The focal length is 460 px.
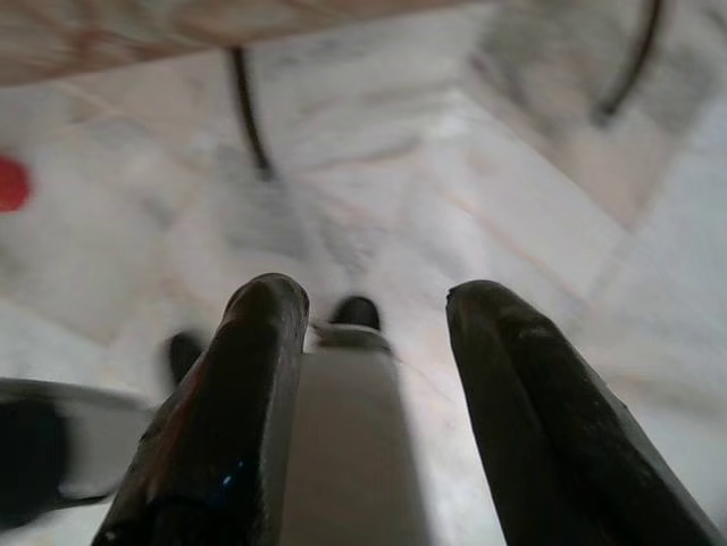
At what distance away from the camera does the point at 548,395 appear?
62mm

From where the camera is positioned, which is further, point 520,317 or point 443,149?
point 443,149

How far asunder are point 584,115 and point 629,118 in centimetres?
6.0

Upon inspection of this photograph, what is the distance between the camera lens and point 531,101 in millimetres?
629

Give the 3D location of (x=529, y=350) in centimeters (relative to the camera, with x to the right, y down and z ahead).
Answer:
(2.6, 1.3, 6.8)

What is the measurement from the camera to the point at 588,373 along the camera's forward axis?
6.4 centimetres

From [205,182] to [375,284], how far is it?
282 millimetres

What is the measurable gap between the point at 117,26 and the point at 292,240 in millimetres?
335

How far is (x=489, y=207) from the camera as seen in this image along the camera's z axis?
24.68 inches

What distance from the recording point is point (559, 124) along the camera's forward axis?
621 mm

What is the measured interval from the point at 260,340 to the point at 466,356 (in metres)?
0.04

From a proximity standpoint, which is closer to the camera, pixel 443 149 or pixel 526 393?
pixel 526 393

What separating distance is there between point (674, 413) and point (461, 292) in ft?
2.23

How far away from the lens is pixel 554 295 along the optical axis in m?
0.62

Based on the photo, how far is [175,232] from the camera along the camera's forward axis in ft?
2.13

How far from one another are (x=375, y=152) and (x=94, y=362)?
49.4 cm

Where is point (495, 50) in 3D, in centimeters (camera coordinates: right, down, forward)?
(19.1, -29.9, 63.8)

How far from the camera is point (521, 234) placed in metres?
0.62

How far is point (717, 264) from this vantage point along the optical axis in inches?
24.01

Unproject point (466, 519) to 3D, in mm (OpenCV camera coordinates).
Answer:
(143, 339, 606)

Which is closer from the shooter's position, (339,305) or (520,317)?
(520,317)
